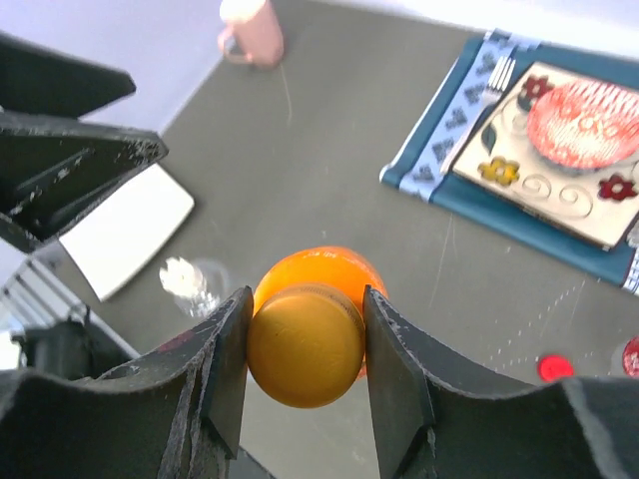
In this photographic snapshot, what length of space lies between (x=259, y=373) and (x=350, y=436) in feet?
1.210

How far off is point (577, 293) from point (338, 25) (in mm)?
596

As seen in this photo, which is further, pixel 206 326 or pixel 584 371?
pixel 584 371

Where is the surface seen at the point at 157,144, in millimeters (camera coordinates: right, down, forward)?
(-87, -53, 208)

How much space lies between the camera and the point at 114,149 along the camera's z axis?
196 mm

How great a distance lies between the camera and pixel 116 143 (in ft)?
0.638

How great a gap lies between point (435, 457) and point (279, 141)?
62.3 cm

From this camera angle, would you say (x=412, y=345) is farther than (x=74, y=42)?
No

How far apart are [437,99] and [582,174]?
0.745ft

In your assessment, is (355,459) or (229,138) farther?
(229,138)

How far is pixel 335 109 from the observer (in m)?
0.639

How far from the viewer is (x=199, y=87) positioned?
76.1cm

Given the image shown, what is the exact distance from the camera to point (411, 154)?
1.843 feet

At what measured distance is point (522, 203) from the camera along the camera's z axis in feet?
1.554

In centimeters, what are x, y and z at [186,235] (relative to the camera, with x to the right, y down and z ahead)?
(-21.3, -1.3, 62.5)

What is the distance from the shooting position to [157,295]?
0.595 m

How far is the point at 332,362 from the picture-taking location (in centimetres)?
12.4
